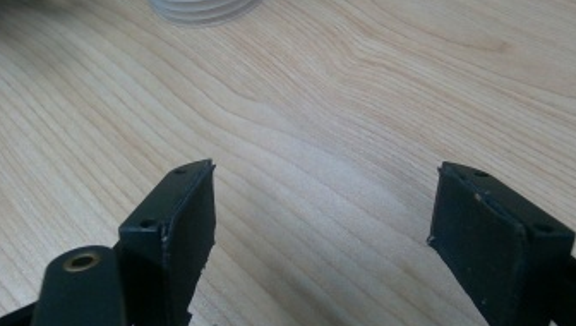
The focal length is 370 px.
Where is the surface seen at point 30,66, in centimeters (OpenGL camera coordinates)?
(-13.3, 5.0, -19.2)

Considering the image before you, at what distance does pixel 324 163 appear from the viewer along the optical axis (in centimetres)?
14.5

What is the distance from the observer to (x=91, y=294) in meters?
0.058

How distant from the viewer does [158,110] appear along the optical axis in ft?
0.550

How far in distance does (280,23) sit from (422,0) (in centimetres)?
7.3

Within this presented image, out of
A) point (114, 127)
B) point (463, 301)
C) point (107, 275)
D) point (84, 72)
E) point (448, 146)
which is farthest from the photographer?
point (84, 72)

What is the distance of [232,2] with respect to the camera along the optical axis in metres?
0.187

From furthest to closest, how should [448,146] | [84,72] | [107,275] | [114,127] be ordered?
1. [84,72]
2. [114,127]
3. [448,146]
4. [107,275]

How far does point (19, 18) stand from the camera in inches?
8.44

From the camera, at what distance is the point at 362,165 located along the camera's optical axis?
14.4 cm

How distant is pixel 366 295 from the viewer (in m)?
0.119

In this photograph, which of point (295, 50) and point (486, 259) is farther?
point (295, 50)

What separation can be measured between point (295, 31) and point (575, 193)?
13.5 centimetres

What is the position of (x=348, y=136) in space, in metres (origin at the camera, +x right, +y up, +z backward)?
(0.025, 0.011, -0.151)

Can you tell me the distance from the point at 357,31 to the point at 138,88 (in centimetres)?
10.9

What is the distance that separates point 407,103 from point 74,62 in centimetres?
16.4

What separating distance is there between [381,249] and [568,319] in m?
0.063

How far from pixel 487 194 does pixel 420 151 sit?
0.220 ft

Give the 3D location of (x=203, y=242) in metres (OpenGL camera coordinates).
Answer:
(-0.021, -0.020, -0.091)

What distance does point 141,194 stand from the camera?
5.73 inches

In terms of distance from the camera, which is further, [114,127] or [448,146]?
[114,127]

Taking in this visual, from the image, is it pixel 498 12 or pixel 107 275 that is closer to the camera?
pixel 107 275

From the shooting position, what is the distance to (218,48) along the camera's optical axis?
18.5cm
